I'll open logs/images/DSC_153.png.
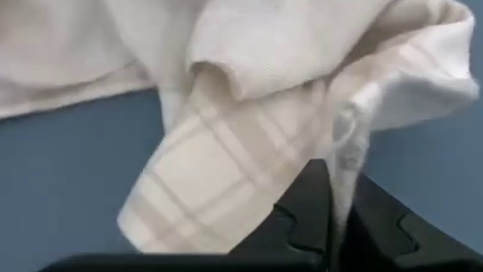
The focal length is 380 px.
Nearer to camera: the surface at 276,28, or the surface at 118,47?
The surface at 276,28
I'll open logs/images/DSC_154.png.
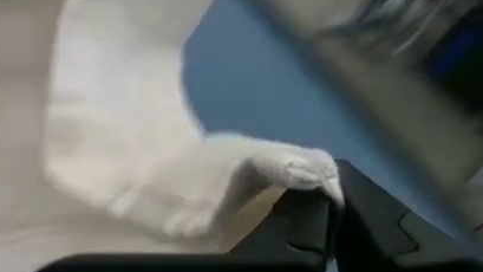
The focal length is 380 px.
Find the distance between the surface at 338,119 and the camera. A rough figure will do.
Approx. 50 cm
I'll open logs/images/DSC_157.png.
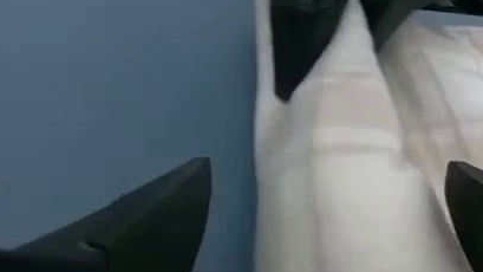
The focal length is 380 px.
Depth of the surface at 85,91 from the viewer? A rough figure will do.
Approx. 17 cm
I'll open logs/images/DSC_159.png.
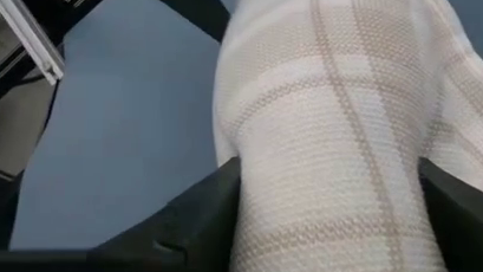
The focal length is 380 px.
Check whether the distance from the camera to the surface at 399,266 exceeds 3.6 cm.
Yes
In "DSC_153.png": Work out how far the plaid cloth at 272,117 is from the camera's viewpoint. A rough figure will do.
Approx. 22 cm
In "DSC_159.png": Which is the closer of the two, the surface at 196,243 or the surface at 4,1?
The surface at 196,243
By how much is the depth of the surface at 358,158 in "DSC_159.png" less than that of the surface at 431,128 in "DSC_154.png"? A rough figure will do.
187 cm
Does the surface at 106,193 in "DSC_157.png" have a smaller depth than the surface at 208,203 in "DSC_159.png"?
No
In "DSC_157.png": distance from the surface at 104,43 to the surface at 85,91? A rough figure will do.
Approx. 3 cm
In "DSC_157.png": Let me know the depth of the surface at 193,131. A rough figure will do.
Approx. 17 cm
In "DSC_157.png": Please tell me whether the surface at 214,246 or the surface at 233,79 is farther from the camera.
The surface at 233,79
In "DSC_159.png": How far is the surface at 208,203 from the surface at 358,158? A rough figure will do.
Approx. 4 cm
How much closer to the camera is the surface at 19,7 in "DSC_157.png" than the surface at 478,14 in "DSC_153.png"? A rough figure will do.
13 cm
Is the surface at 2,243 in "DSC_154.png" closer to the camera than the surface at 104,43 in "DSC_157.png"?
No
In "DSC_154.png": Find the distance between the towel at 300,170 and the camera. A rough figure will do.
Approx. 9 cm
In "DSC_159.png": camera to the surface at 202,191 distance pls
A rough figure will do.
Approx. 8 cm
